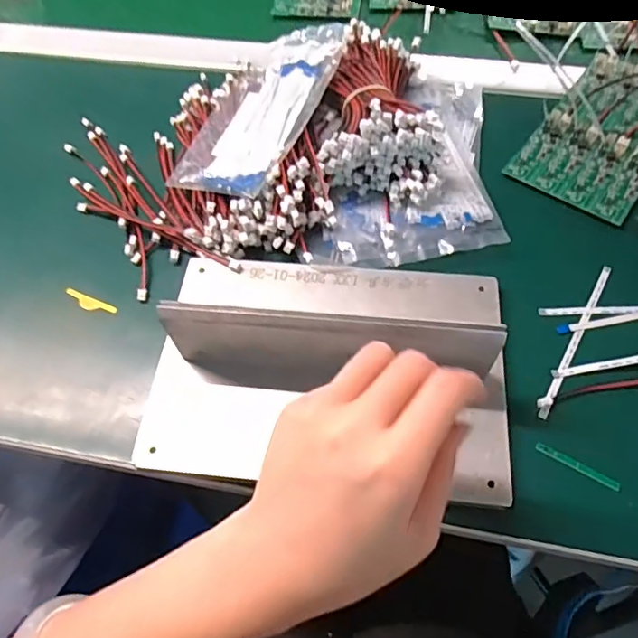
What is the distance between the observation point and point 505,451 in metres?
0.279

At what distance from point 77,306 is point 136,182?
0.360 feet

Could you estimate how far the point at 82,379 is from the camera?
0.322 meters

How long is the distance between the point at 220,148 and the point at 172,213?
5.9 cm

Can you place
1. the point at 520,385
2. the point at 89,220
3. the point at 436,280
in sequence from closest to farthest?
the point at 520,385
the point at 436,280
the point at 89,220

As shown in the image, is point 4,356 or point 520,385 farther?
point 4,356

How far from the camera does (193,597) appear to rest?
200mm

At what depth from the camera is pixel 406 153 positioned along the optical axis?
34.7cm

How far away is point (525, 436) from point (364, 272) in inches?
5.40

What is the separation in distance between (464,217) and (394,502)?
228 millimetres

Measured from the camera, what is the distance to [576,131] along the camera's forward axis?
0.397m

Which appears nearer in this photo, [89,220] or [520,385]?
[520,385]

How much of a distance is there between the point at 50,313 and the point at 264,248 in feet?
0.488

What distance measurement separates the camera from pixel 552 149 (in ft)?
1.283

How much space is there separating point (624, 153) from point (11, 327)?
44.7cm

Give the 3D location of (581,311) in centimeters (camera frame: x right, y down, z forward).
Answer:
(16.5, -0.5, 32.9)

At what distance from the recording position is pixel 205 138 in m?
0.385

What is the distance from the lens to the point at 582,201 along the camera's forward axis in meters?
0.366

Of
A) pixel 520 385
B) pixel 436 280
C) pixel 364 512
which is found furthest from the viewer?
pixel 436 280

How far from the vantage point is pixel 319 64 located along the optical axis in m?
0.387

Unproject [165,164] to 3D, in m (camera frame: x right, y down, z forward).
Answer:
(-0.118, -0.119, 0.405)

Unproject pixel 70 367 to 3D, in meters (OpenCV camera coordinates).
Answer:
(-0.155, 0.030, 0.326)
